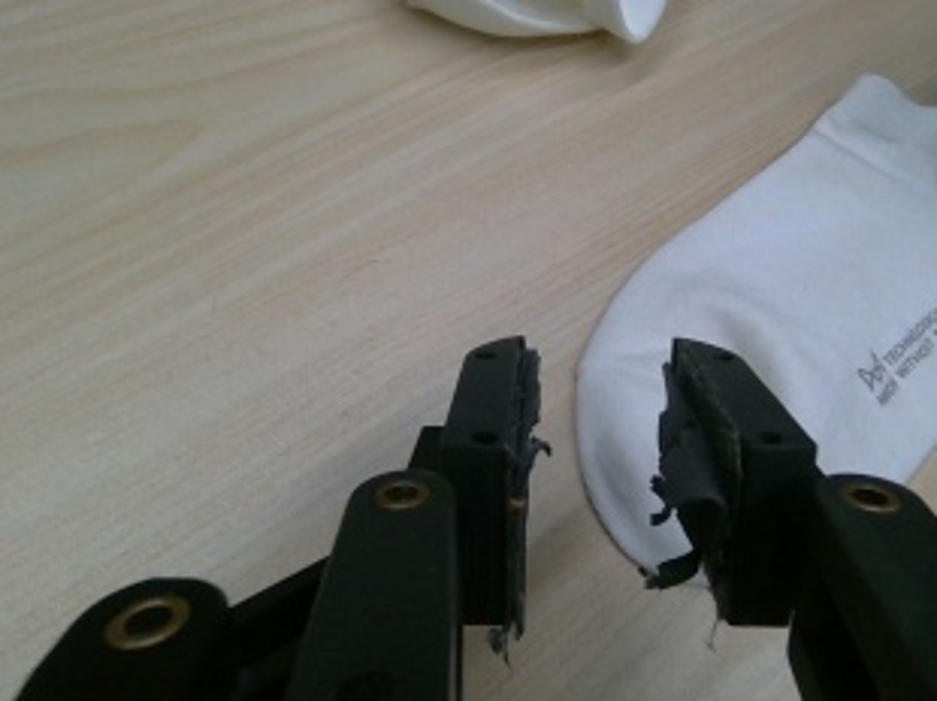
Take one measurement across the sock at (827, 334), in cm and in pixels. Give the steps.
Physical size ~ 8.0 cm
Edges: (712, 215), (935, 445)
Size in pixels = sqrt((935 - 712)**2 + (445 - 215)**2) = 320 px
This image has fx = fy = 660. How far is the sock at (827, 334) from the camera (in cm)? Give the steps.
Depth = focal length * physical size / size in pixels = 660 * 8.0 / 320 = 16.5 cm
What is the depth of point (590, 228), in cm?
17.1
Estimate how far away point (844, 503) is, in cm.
6.5
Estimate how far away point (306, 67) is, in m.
0.181
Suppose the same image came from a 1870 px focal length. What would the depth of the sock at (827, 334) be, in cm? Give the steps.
Depth = focal length * physical size / size in pixels = 1870 * 8.0 / 320 = 46.8 cm
